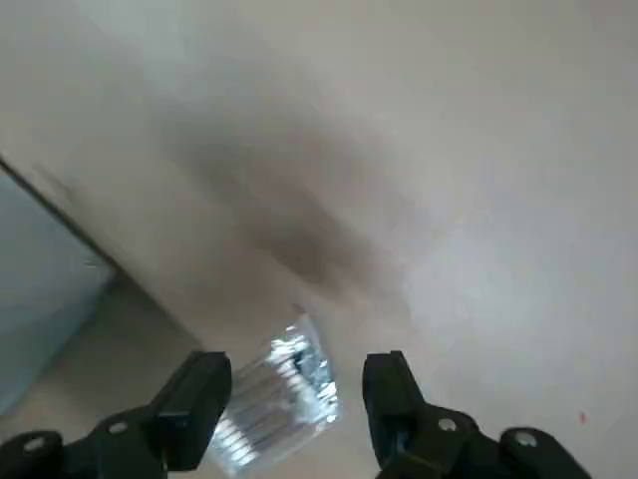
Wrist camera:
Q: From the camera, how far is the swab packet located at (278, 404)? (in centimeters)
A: 27.1
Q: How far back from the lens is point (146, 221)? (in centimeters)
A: 25.8
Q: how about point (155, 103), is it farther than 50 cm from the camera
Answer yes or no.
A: No
